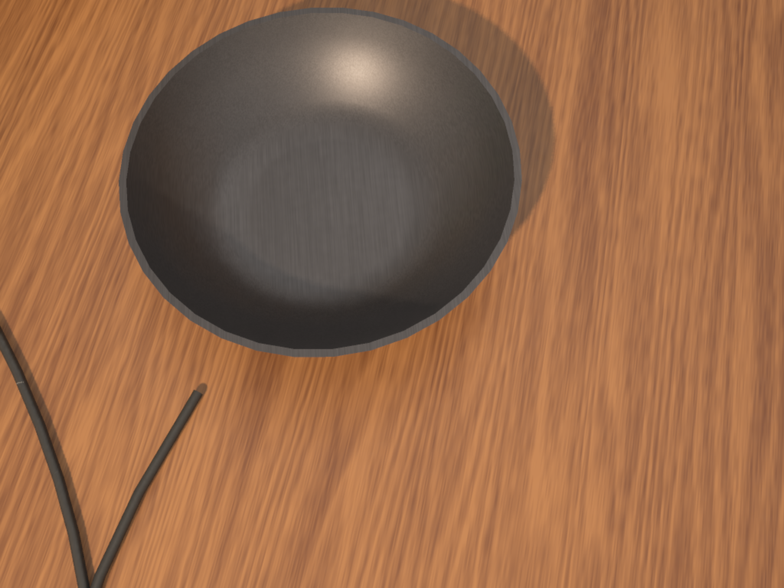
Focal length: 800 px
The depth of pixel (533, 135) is 373 mm.
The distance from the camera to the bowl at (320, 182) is 359 mm.
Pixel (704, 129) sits 373 mm from the camera.
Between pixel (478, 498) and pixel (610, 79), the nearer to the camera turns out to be pixel (478, 498).
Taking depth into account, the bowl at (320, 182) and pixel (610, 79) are 149 mm apart.
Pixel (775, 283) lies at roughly 344 mm from the camera.
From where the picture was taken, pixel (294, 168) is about 362 mm away.
